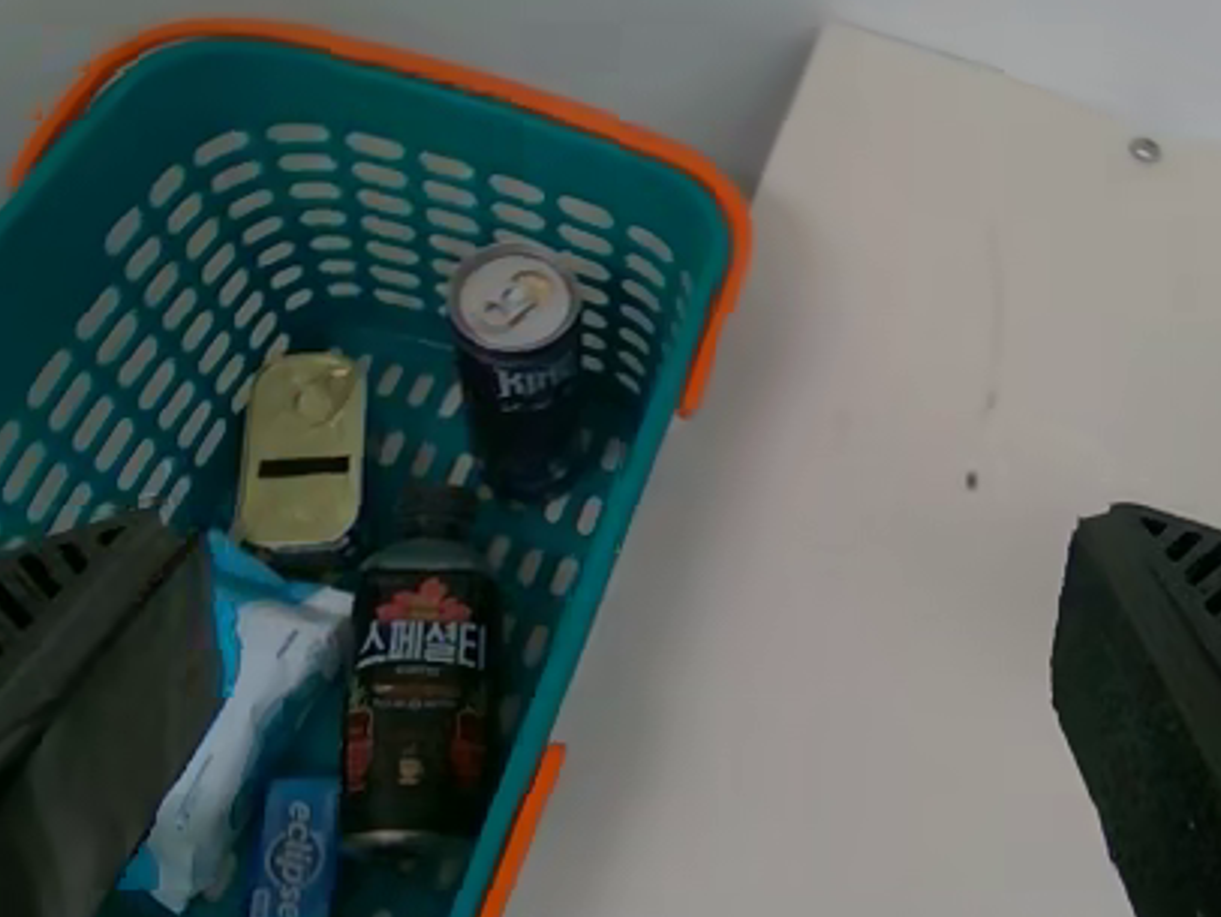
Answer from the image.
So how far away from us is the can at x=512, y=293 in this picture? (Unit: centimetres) Looks like 48.7 cm.
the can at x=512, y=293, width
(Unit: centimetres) I'd estimate 5.0 cm.
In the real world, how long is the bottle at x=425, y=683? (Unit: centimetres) My estimate is 16.5 cm.
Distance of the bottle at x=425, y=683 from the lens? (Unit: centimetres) Close to 49.6 cm.
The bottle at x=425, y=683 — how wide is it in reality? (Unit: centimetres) About 6.2 cm.
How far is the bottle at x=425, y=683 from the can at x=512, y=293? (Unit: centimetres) approx 16.9 cm
